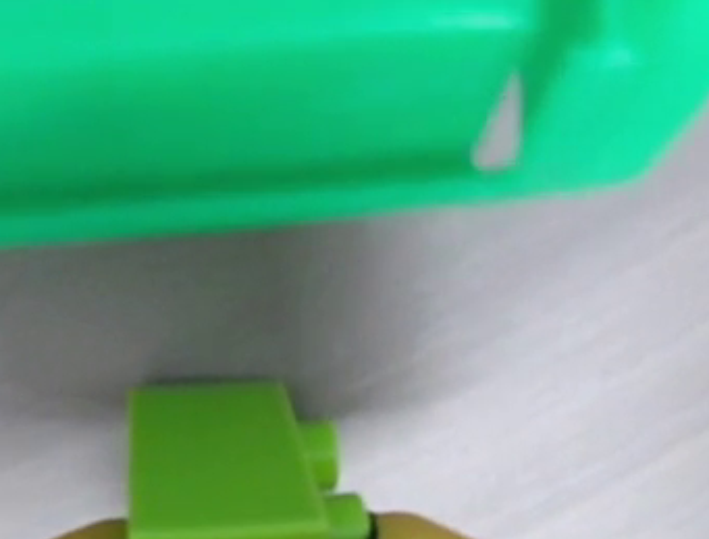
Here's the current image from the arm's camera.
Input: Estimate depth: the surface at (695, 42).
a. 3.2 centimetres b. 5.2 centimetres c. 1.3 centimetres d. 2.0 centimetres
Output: b
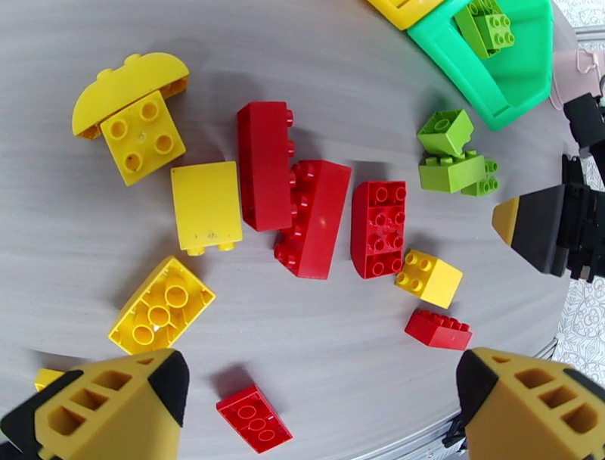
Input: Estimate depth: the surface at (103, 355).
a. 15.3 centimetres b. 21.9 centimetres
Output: a
